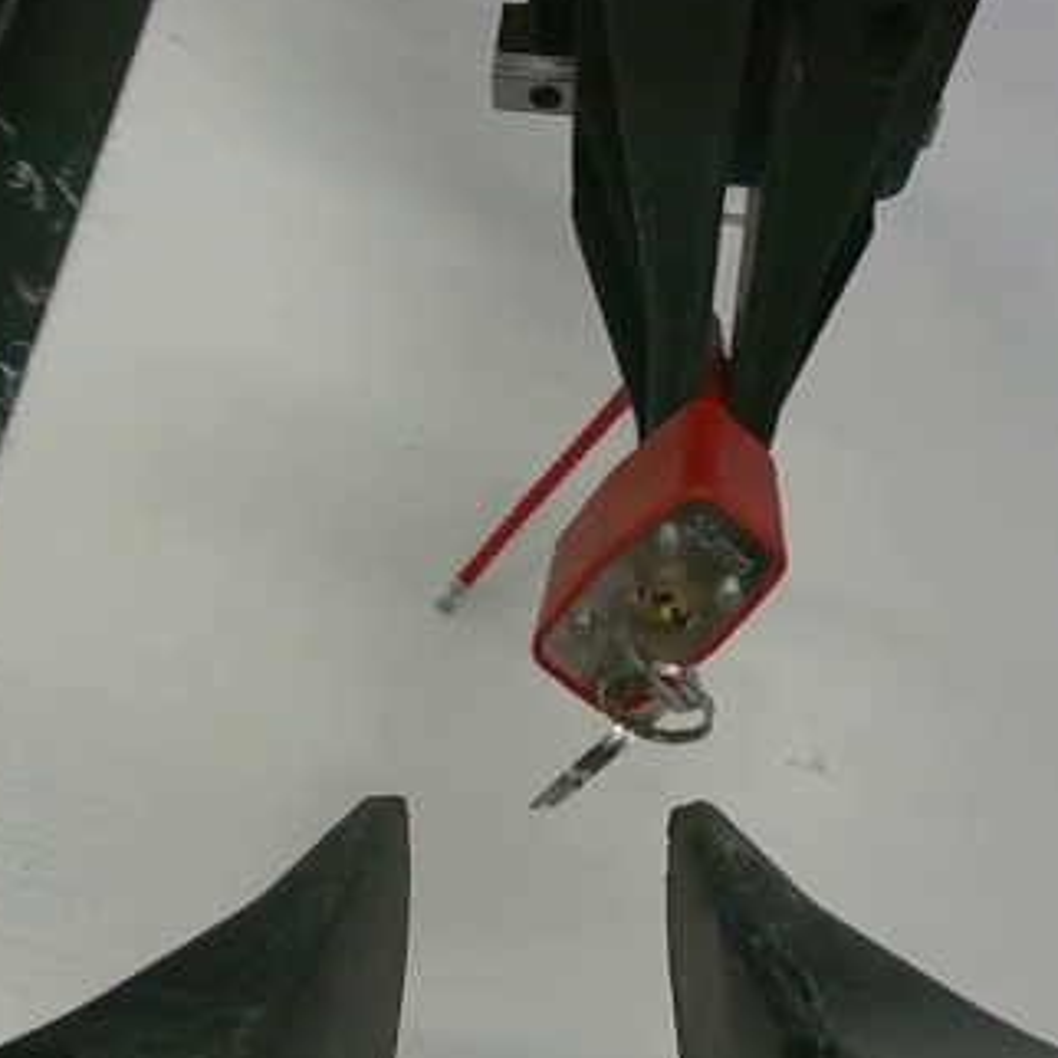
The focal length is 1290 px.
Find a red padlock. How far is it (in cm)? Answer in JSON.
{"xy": [671, 553], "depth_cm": 15.7}
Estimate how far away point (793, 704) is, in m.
0.432
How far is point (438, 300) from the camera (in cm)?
43.2
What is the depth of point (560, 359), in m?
0.445
